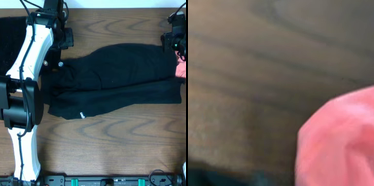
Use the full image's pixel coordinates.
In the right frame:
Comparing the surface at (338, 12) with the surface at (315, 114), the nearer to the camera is the surface at (315, 114).
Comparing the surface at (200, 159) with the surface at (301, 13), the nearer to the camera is the surface at (200, 159).
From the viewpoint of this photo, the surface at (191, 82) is 185 millimeters away.
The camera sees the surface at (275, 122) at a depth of 188 millimeters.
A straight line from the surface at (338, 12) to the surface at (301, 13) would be 23 millimeters long.
